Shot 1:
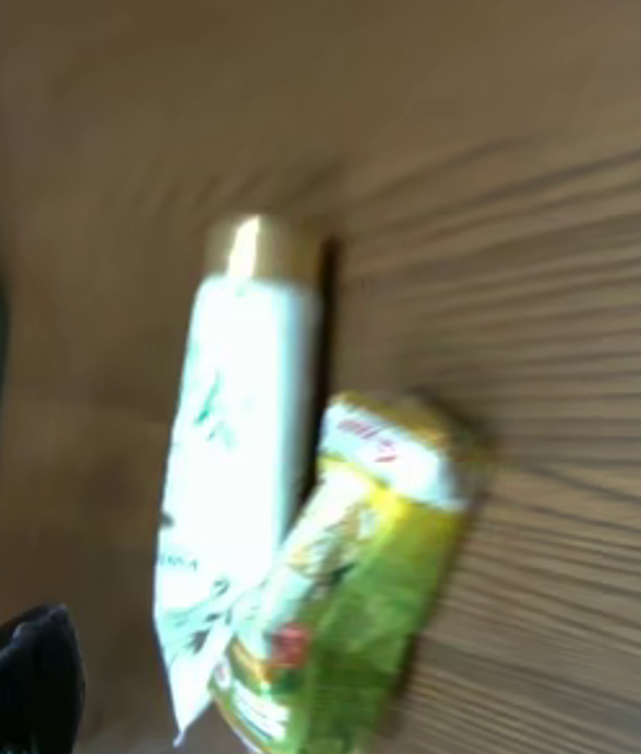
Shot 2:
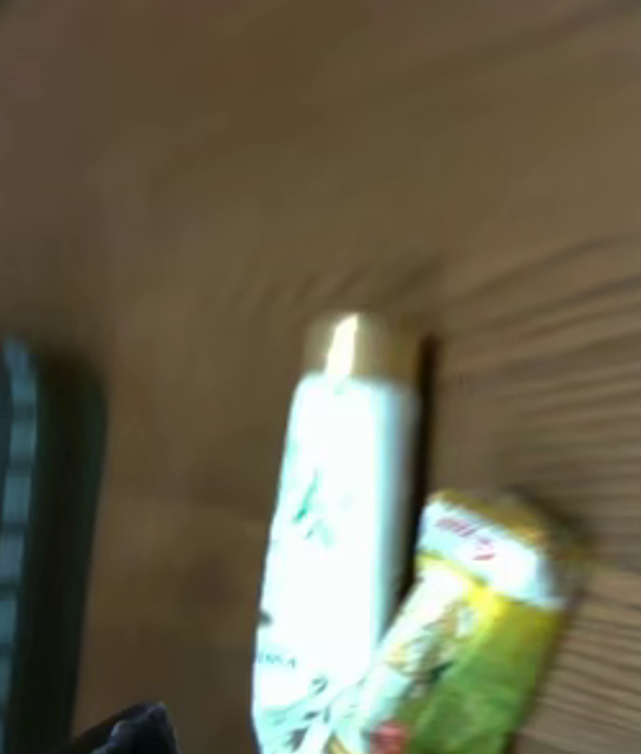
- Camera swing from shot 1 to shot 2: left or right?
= left
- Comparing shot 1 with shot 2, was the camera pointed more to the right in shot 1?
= yes
